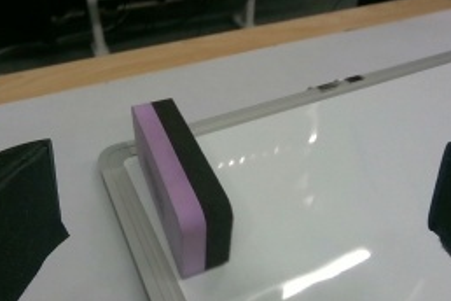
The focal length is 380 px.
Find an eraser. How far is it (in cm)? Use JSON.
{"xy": [191, 200], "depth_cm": 18.5}
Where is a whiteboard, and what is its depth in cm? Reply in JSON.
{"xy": [339, 277], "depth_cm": 21.1}
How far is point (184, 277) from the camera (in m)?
0.206
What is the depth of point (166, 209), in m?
0.206
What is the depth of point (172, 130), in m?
0.228
